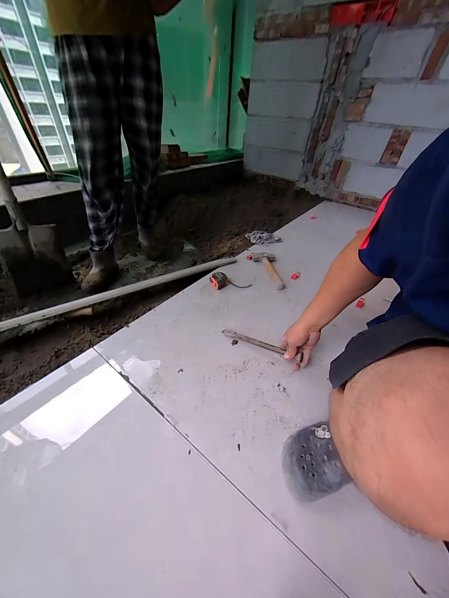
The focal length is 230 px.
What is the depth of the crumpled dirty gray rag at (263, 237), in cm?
121.9
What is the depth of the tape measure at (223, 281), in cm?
90.3
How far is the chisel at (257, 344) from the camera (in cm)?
66.6
